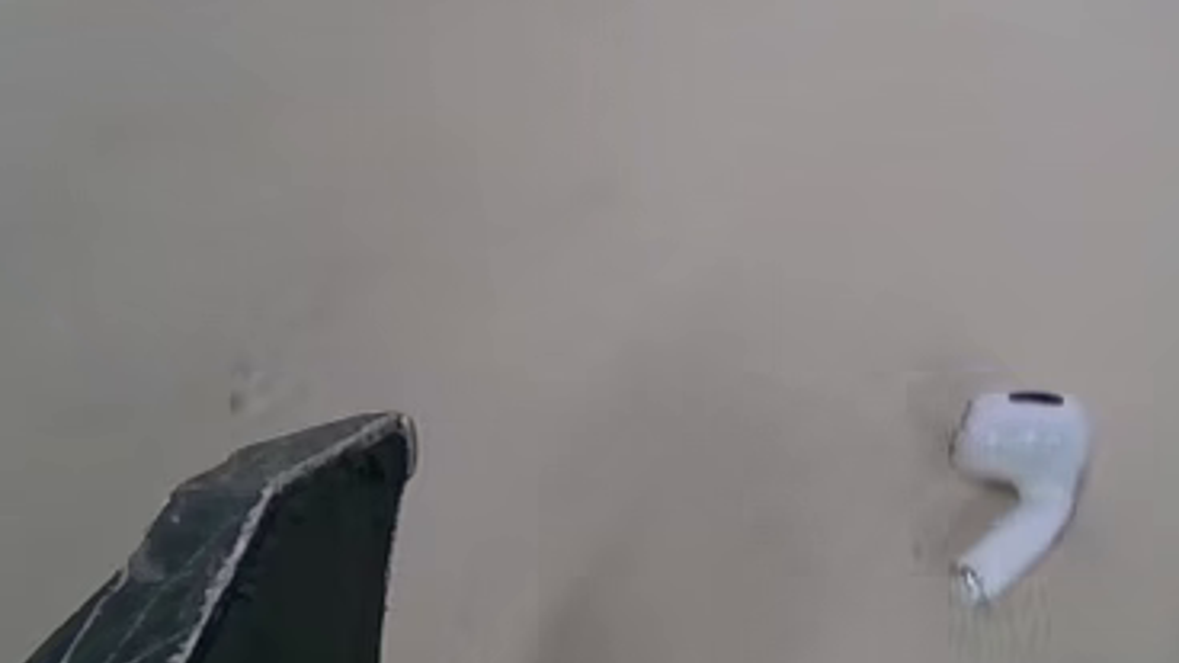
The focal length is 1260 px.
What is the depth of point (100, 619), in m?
0.065
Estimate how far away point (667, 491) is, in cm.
14.1
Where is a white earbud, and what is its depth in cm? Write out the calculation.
Position in the image: (1023, 440)
Edges: (1022, 392), (1022, 578)
Apparent span = 578 - 392 = 186 px
Actual span ~ 2.3 cm
Distance from the camera = focal length * actual span / apparent span = 1260 * 2.3 / 186 = 15.6 cm
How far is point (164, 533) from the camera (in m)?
0.072
